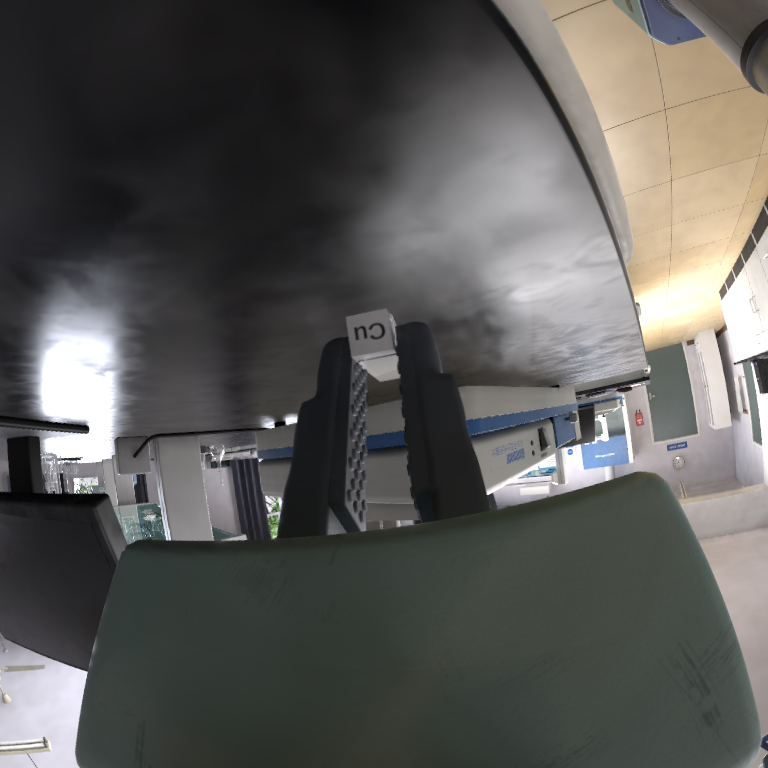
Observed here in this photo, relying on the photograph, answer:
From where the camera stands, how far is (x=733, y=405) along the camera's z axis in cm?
501.4

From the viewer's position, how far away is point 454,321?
19.1 cm

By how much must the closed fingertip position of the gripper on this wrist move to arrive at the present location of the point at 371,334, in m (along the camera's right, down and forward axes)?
(-0.001, 0.011, -0.034)

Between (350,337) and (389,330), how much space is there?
0.43 inches

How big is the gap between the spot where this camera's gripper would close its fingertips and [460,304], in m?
0.05

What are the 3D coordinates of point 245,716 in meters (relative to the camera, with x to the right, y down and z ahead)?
(-0.015, 0.036, 0.025)

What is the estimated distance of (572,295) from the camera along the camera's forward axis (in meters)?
0.17

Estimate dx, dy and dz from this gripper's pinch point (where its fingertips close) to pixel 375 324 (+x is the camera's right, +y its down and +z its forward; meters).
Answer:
(0.000, 0.008, -0.034)

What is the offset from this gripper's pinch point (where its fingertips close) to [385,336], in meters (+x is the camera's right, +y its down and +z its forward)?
(0.002, 0.011, -0.035)

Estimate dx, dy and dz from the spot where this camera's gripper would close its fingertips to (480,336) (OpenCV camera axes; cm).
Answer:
(6.5, -0.7, 9.8)

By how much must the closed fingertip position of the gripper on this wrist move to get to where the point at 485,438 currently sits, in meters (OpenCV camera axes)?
(0.116, 0.085, 0.262)

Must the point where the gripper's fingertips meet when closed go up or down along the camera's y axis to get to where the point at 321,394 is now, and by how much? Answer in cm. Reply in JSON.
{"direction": "down", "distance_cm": 2.7}

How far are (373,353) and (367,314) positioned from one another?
0.01 metres

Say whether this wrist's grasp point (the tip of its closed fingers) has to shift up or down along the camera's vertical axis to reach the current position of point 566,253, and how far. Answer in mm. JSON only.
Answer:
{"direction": "up", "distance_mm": 24}

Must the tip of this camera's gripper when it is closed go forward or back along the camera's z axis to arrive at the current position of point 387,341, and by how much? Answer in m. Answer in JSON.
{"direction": "back", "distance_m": 0.035}

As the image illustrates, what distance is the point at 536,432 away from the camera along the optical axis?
51.9cm

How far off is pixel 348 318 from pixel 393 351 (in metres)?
0.02

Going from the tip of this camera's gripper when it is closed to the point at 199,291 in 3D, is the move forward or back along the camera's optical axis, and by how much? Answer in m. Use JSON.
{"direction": "back", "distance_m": 0.023}

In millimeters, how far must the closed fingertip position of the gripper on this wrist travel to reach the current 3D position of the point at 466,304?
54

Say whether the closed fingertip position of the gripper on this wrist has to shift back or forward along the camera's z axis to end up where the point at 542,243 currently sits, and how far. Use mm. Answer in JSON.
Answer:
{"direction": "back", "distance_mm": 23}
